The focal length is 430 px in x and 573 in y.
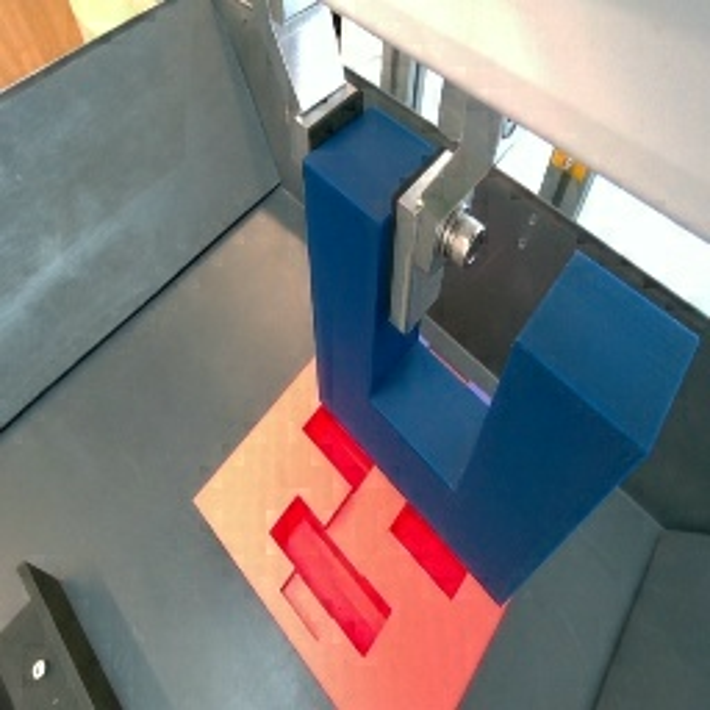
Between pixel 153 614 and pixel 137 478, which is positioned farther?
pixel 137 478

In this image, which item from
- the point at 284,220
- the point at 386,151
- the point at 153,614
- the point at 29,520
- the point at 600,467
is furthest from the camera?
the point at 284,220

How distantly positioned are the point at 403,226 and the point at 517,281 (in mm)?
354

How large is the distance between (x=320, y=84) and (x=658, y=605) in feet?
1.359

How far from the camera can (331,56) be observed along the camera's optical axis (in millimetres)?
123

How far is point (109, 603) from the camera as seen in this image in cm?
37.9

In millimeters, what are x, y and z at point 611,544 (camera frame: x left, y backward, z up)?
(-247, -400, -133)

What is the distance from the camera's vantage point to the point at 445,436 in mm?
156

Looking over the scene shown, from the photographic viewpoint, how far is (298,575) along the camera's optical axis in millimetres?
348

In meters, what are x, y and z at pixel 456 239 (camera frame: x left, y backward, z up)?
(-0.028, -0.110, 0.022)

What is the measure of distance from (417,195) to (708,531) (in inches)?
16.37

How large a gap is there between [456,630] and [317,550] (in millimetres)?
125

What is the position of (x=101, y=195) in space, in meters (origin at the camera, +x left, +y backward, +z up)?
(0.281, -0.490, 0.136)

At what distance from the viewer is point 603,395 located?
88mm

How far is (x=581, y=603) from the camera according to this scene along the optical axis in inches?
14.90

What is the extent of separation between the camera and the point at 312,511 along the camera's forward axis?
0.361 meters

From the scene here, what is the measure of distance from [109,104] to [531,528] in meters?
0.555

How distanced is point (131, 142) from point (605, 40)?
1.821ft

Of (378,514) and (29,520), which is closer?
(378,514)

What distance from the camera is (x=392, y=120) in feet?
0.425

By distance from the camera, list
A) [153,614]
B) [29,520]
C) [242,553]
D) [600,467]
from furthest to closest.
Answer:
[29,520], [153,614], [242,553], [600,467]

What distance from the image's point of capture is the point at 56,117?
1.537ft

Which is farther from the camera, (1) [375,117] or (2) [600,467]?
(1) [375,117]
